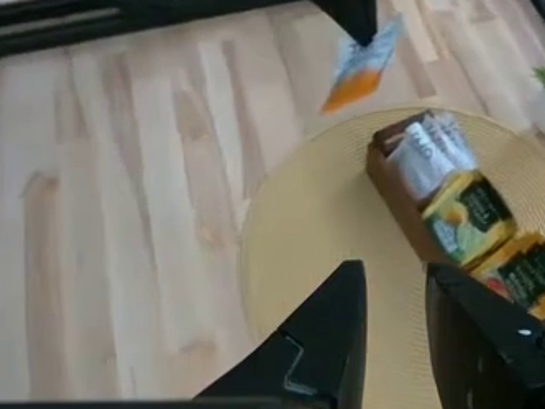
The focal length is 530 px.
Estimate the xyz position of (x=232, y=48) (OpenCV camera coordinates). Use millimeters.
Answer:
(-48, -198, 690)

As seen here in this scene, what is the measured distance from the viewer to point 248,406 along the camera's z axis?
0.118 ft

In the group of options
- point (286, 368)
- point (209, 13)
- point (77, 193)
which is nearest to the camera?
point (286, 368)

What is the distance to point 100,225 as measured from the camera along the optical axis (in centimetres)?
58.4

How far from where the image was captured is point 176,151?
61.9cm

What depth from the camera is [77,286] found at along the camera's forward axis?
55.4 centimetres

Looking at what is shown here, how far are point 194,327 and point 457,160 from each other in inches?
11.58

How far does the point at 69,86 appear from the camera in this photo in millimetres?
681

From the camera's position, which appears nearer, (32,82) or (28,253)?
(28,253)

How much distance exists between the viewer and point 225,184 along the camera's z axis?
23.32 inches

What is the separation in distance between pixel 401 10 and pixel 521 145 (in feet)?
0.83

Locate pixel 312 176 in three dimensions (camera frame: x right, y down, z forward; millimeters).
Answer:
(46, -31, 585)

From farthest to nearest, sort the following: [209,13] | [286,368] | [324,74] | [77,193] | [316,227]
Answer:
[209,13]
[324,74]
[77,193]
[316,227]
[286,368]

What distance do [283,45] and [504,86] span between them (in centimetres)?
28.3

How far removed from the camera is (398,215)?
53.4cm

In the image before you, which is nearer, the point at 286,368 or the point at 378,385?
the point at 286,368

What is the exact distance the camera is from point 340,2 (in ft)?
1.21

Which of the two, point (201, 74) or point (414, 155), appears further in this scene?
point (201, 74)

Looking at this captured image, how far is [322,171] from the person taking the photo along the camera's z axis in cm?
58.7

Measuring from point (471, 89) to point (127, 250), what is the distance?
43.3 cm

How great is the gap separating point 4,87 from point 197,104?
0.772 feet

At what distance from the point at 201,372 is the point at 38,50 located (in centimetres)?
46.6

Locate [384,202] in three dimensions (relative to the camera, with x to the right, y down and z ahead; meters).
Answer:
(0.120, -0.002, 0.557)
